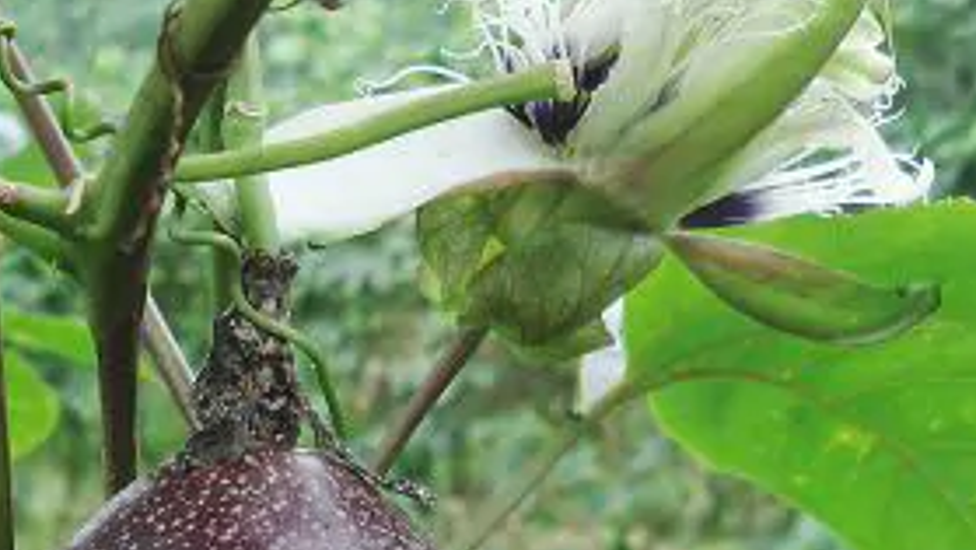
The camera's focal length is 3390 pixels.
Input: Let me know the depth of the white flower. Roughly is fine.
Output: ~0.30 meters
